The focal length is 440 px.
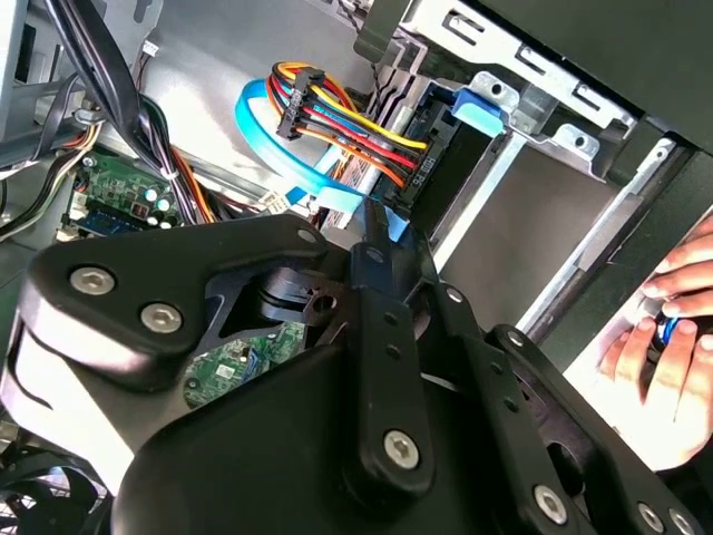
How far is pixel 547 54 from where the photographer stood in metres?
0.130

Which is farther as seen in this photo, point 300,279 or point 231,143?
point 231,143

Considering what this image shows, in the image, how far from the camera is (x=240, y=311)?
0.107 meters

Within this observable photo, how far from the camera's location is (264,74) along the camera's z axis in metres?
0.284

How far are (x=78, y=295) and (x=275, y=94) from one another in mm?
116

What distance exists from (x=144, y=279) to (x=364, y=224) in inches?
3.00

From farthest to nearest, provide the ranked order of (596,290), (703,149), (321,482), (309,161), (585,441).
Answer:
(309,161) > (596,290) > (703,149) > (585,441) > (321,482)

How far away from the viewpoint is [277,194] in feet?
0.866

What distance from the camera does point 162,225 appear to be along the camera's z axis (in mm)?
295

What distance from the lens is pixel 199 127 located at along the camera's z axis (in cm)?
29.5

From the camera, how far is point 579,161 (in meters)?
0.160

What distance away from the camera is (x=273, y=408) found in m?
0.070

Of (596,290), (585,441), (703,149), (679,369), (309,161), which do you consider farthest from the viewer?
(679,369)

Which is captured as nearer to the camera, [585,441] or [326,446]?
[326,446]

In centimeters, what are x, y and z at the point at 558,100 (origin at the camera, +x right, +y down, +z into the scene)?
(6.4, -5.2, 13.8)

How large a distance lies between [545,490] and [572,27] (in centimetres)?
12.0

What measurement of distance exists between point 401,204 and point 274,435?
4.41 inches

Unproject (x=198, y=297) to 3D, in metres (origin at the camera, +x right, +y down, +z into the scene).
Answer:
(-0.027, 0.006, 0.076)

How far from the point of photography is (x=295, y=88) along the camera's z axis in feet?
0.484

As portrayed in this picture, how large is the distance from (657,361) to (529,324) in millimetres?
271

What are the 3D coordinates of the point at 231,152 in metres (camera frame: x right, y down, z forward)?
(-0.085, -0.078, 0.304)

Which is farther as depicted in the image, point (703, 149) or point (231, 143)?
point (231, 143)

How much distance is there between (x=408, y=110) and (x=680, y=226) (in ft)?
0.336
